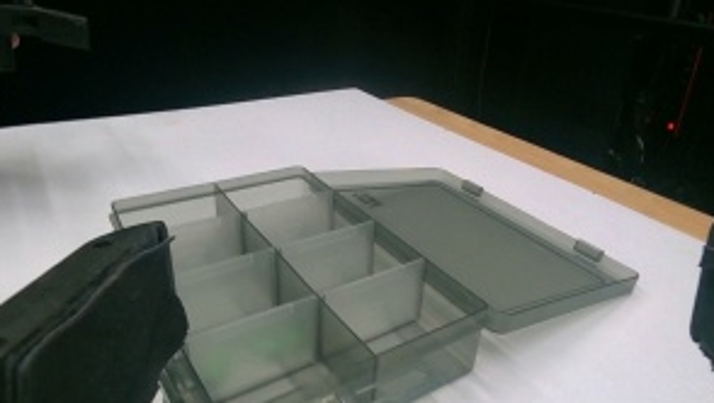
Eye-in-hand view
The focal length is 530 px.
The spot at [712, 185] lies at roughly 1.468 m from the camera.
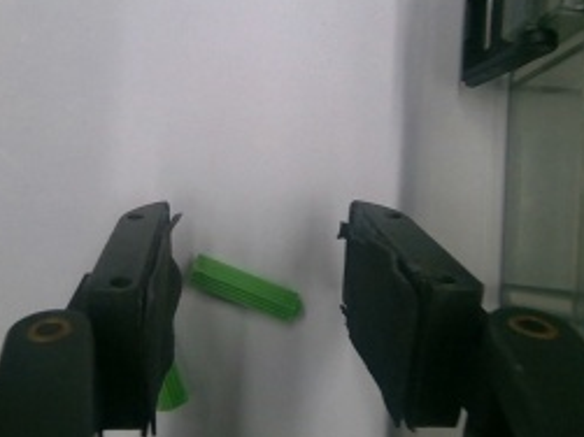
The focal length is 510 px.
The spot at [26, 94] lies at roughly 0.111 m from the camera.
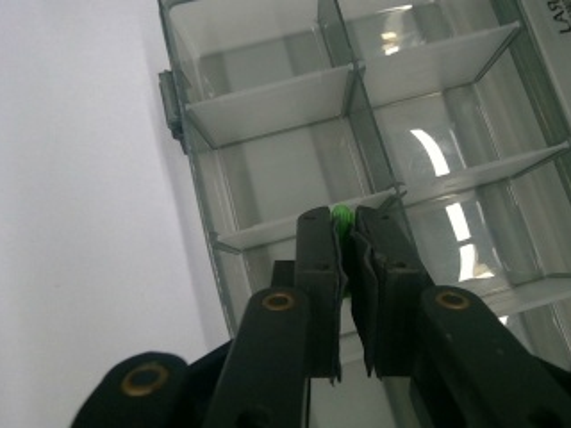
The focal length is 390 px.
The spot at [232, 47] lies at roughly 0.188 m from the camera.
